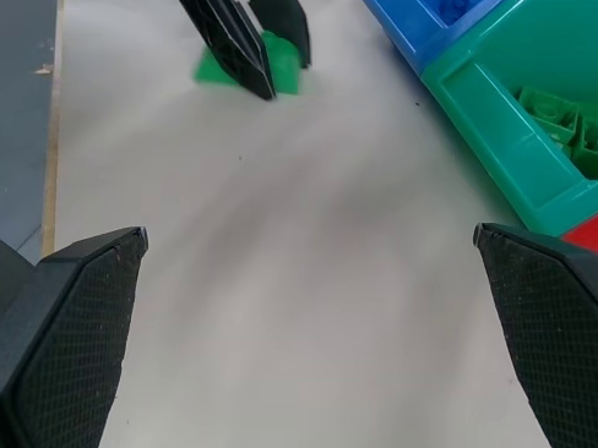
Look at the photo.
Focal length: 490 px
Need the closer of the point at [47, 351] and the point at [528, 77] to the camera.
point at [47, 351]
If I'm looking through this camera, how far away is the green brick at [283, 66]? Give it in centimeters. A rough figure will do. Number only.
27
How much extra depth does the point at [418, 339] have over the point at [597, 410]? Give it in centimeters. A rough figure will do. Number only.
11
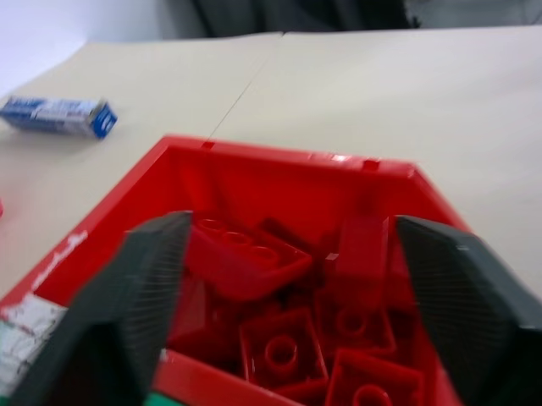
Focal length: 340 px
Need the closer of the point at [454, 371] and the red block at [246, 255] to the camera.
point at [454, 371]
If I'm looking through this camera, how far away is the point at [308, 167]? Give it in centimeters. A rough figure will do. Number only.
17
How much extra depth does the point at [285, 174] have over the point at [241, 333]? Give it in centimeters. A rough figure will do. Number only.
3
